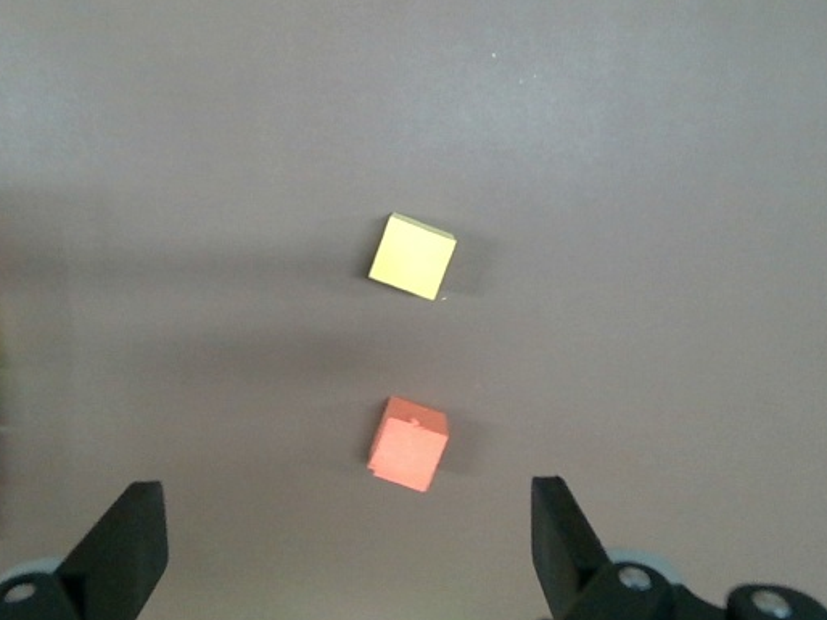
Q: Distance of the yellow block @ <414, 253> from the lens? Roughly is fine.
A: Approximately 56 centimetres
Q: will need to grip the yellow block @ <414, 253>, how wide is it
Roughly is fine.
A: Approximately 6 centimetres
